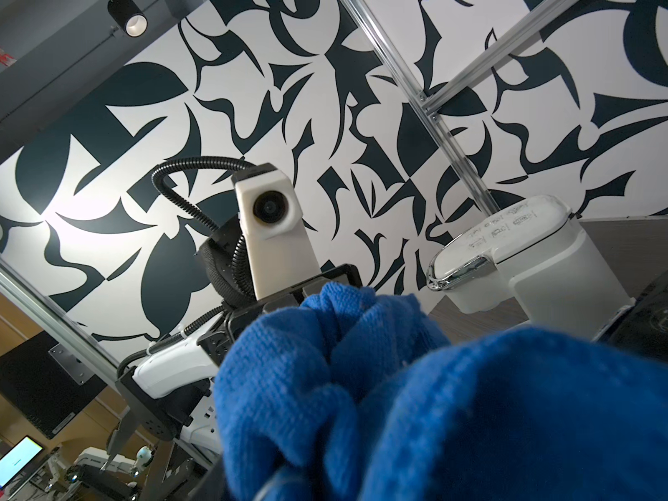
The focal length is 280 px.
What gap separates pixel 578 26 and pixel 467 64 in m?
0.20

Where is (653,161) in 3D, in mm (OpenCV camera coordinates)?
(562, -145, 494)

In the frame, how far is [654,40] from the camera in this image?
40.6 cm

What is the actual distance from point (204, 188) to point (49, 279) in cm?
37.5

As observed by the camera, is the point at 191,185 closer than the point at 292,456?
No

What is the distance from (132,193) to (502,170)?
3.034ft

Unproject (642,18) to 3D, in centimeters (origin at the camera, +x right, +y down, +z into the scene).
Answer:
(43.8, -30.7, 40.1)

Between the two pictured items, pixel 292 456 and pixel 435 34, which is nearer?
pixel 292 456

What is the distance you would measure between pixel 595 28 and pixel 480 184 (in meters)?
0.42

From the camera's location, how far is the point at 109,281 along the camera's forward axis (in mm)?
648

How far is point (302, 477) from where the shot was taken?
0.06 meters

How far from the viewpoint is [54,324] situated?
0.59 meters

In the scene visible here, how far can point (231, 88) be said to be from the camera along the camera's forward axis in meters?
0.69

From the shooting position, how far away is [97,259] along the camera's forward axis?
639 millimetres

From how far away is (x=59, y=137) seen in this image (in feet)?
1.98

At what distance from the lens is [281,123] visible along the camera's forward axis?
28.50 inches

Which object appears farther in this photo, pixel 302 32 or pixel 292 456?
pixel 302 32
